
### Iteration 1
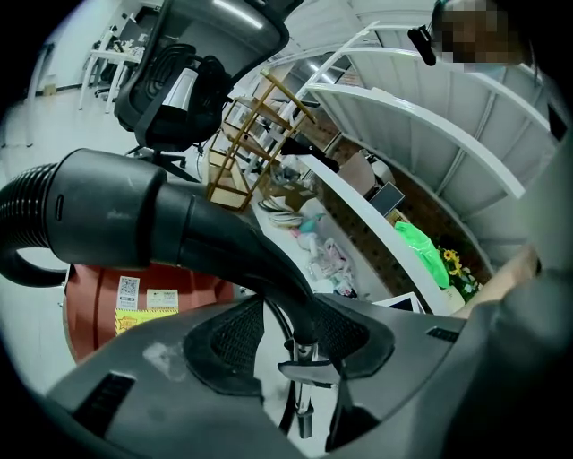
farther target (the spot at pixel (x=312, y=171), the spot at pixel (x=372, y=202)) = spot at pixel (x=312, y=171)
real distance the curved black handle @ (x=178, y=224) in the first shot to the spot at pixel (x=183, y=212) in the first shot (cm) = 0.5

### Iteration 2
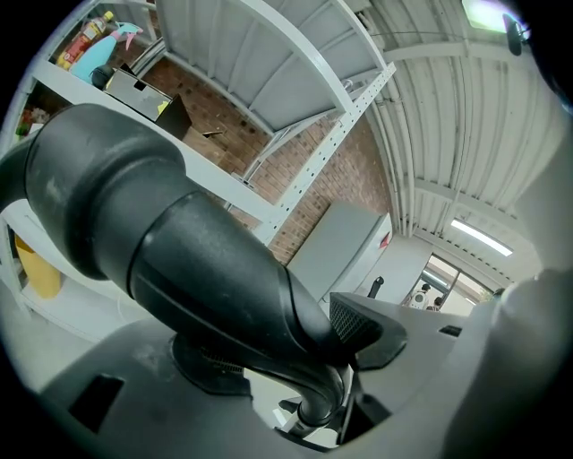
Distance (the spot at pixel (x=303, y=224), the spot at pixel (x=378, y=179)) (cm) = 145.1
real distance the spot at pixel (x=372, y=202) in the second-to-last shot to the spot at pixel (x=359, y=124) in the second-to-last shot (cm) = 66.5
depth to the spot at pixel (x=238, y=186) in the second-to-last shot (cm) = 102.2
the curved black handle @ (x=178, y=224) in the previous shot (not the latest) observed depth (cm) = 4.9
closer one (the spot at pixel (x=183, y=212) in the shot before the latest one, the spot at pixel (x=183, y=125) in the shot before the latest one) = spot at pixel (x=183, y=212) in the shot before the latest one
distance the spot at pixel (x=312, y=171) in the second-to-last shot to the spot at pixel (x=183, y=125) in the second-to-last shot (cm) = 112.0
